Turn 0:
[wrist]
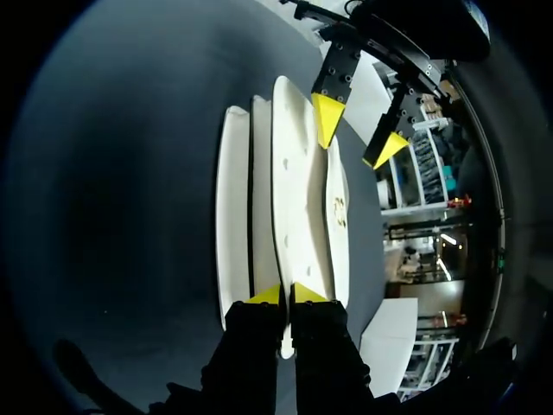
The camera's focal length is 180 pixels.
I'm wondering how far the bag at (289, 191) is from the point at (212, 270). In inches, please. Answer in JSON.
{"estimate_in": 3.1}

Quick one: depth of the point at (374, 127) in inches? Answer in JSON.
{"estimate_in": 18.6}

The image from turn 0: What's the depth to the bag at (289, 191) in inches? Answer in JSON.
{"estimate_in": 4.6}

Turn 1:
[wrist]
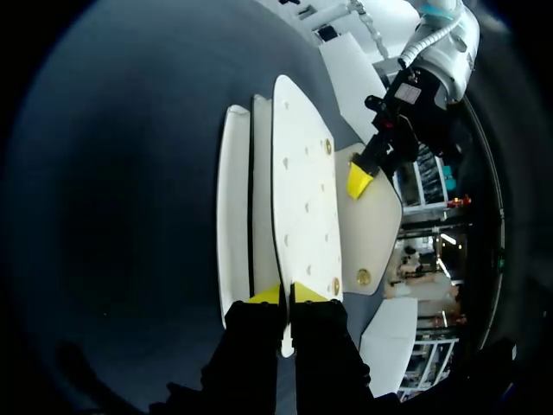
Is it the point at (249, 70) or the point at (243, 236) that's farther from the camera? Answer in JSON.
{"estimate": "point at (249, 70)"}

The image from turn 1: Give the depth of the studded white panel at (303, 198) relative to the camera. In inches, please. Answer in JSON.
{"estimate_in": 5.1}

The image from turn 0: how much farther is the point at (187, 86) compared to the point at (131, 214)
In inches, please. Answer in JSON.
{"estimate_in": 1.2}

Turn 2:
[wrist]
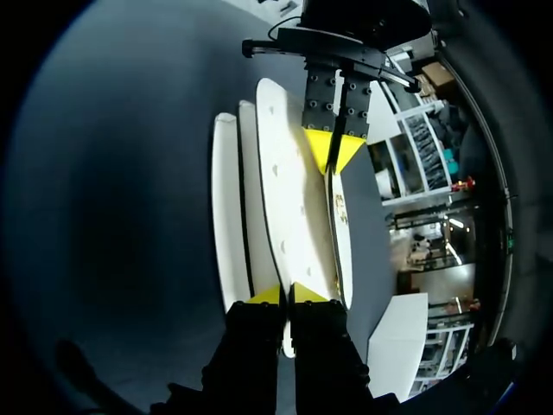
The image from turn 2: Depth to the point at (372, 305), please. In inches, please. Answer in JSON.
{"estimate_in": 14.7}

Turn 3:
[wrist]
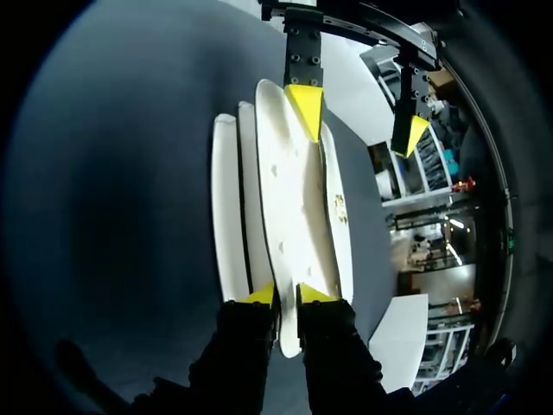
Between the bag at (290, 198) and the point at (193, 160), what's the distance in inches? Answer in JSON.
{"estimate_in": 3.4}

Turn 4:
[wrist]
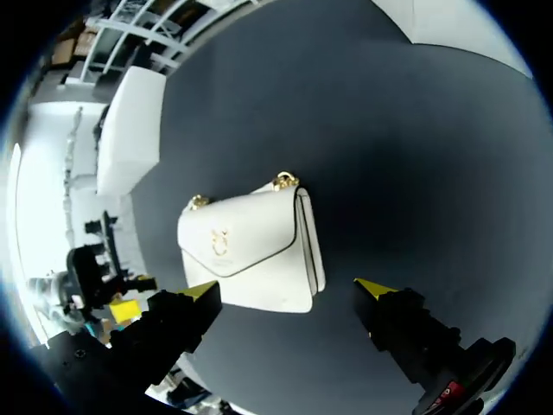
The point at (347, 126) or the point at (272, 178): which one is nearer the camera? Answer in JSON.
{"estimate": "point at (347, 126)"}

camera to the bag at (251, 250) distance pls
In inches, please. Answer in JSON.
{"estimate_in": 7.4}

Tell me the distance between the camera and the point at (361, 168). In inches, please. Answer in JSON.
{"estimate_in": 7.3}

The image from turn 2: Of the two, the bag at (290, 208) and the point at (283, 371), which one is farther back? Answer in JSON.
{"estimate": "point at (283, 371)"}

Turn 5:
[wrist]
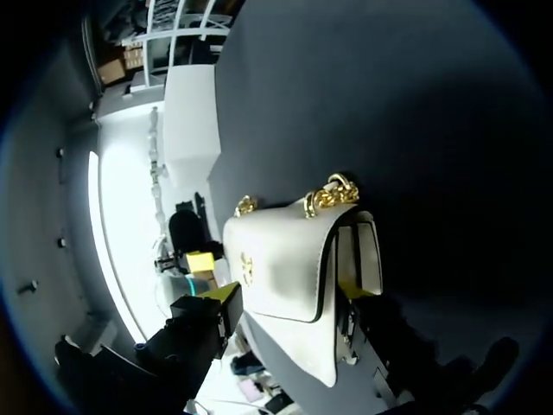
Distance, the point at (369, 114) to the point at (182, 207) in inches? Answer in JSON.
{"estimate_in": 82.8}

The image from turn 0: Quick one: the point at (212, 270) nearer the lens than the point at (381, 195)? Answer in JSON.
{"estimate": true}

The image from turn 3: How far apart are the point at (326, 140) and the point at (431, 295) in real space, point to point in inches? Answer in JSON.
{"estimate_in": 154.7}

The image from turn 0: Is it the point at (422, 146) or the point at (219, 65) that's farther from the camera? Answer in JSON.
{"estimate": "point at (422, 146)"}

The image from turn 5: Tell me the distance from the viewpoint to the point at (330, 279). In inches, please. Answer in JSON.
{"estimate_in": 3.4}

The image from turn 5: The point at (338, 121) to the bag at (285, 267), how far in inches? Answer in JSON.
{"estimate_in": 4.3}

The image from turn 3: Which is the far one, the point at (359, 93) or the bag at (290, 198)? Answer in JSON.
{"estimate": "point at (359, 93)"}

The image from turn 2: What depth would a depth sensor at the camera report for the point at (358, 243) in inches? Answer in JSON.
{"estimate_in": 13.7}

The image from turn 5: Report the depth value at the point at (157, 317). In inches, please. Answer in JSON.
{"estimate_in": 73.0}

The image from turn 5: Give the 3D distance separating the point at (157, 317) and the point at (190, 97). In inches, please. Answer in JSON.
{"estimate_in": 111.1}

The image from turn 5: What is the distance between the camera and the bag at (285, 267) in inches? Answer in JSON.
{"estimate_in": 4.3}

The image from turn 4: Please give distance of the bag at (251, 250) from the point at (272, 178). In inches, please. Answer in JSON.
{"estimate_in": 3.9}

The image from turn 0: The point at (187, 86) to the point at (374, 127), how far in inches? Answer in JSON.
{"estimate_in": 20.8}

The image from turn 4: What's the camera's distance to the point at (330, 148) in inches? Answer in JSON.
{"estimate_in": 7.8}

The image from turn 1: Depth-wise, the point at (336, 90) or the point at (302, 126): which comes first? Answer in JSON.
{"estimate": "point at (302, 126)"}

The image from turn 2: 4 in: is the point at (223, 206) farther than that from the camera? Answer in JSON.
{"estimate": true}

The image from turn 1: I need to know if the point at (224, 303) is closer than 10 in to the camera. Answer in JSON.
{"estimate": true}

